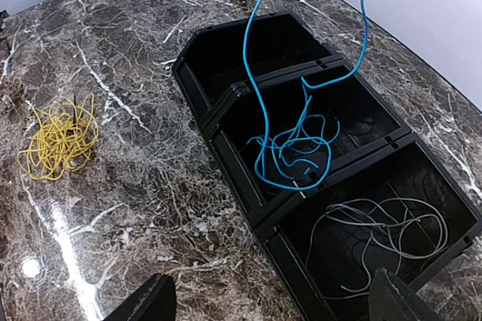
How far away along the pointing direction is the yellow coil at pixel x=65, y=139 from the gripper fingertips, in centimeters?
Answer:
It's 23.8 cm.
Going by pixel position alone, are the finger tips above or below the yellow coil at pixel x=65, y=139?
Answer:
The finger tips appear below the yellow coil at pixel x=65, y=139 in the photo.
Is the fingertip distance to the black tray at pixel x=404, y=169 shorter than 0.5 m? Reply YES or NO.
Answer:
YES
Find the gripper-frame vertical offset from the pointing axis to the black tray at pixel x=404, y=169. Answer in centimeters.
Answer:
The TCP, moving up or down in the gripper's own frame to center on the black tray at pixel x=404, y=169, needs to go 8.0 cm down.
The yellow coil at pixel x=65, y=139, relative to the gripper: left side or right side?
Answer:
My answer: left.
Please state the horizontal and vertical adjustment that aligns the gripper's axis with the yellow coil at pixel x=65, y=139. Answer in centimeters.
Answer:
The gripper should go 26.4 cm left and 6.5 cm down.
